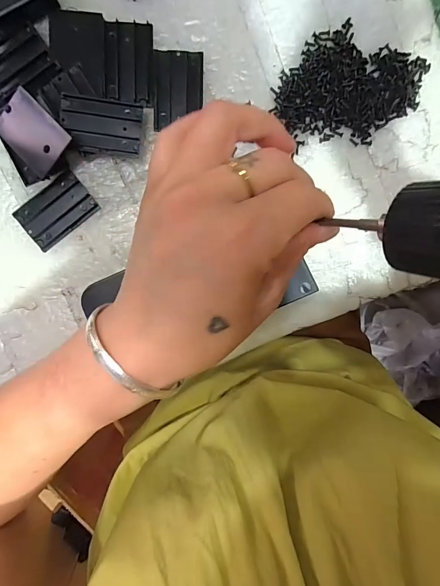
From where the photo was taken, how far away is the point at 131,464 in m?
0.296

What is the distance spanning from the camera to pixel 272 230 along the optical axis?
11.7 centimetres

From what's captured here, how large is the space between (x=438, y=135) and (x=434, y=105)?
0.072ft

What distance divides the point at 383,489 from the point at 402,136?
24.2cm

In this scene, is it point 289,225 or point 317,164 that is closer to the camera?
point 289,225

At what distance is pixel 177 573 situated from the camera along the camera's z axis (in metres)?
0.155

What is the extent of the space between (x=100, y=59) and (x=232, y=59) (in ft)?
0.307

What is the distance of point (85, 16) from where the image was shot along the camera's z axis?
0.232 metres

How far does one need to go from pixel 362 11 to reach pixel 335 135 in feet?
0.281

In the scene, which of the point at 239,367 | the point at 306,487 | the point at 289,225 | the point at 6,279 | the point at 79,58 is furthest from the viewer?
the point at 239,367

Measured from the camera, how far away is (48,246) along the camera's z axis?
254 millimetres

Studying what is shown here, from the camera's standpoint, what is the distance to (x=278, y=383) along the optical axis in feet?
0.841

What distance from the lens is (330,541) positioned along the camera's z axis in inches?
6.08

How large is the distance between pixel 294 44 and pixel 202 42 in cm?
6.6

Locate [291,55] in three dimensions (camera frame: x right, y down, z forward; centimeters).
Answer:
(5.2, -17.2, 24.3)

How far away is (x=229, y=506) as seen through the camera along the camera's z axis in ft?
0.582

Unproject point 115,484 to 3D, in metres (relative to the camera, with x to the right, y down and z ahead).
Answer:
(-0.091, 0.166, 0.290)

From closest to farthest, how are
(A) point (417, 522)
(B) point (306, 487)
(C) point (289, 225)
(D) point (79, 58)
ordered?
1. (C) point (289, 225)
2. (A) point (417, 522)
3. (B) point (306, 487)
4. (D) point (79, 58)

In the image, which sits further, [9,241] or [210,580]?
[9,241]

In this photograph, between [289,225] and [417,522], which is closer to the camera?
[289,225]

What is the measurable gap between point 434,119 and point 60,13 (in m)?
0.280

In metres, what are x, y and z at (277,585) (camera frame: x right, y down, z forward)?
(0.025, 0.127, 0.146)

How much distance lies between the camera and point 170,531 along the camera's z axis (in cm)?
17.6
